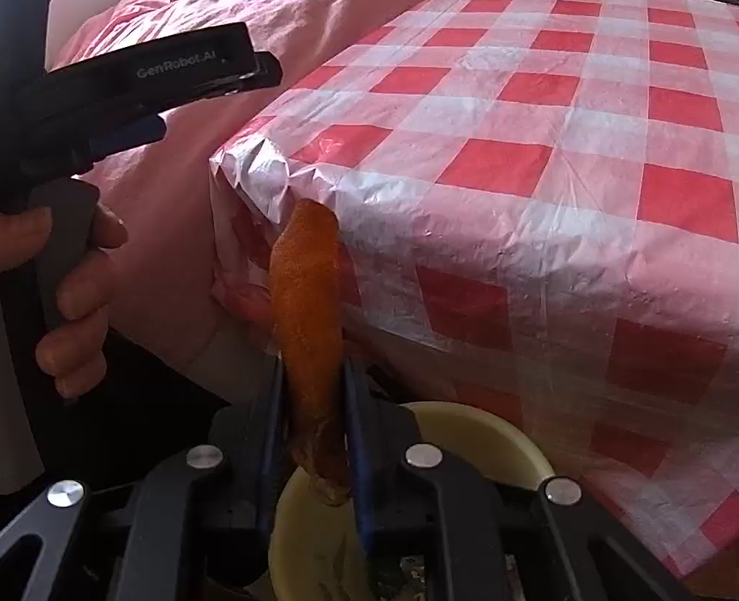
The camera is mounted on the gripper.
the orange peel @ (307,298) camera depth (mm):
120
nearer of the spot at (285,569) and the checked tablecloth @ (608,136):
checked tablecloth @ (608,136)
distance from camera to the cream bin @ (461,423) (mm):
339
